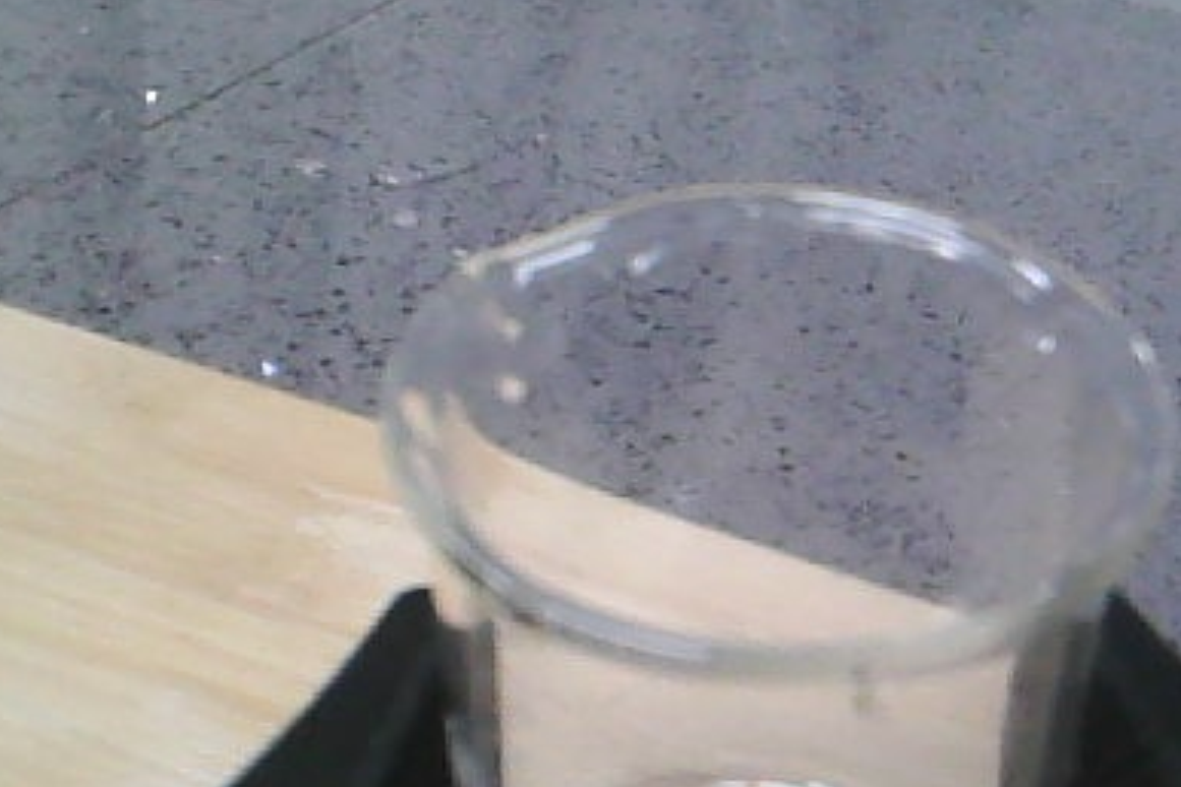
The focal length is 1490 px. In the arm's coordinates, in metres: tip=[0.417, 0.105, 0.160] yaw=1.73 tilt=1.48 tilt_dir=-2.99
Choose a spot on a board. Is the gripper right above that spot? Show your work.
Board: pixel (59, 574)
Going straight down, the gripper lands at: (779, 702)
Error right in the image ≈ -0.071 m
Error up in the image ≈ 0.036 m
Image right, in the arm's axes = (cos(yaw), sin(yaw)) = (cos(1.73), sin(1.73)) = (-0.159, 0.987)
Image up, in the arm's axes = (-sin(yaw), cos(yaw)) = (-0.987, -0.159)
Move = error right * image right + error up * image up = -0.071 * (-0.159, 0.987) + 0.036 * (-0.987, -0.159) = (-0.024, -0.076) m
Target = tip + move = (0.417, 0.105) + (-0.024, -0.076) = (0.393, 0.029) m
Length of the move = sqrt((-0.024)^2 + (-0.076)^2) = 0.080 m
Lined up (within 0.02 m)? 0.080 >= 0.02, so no
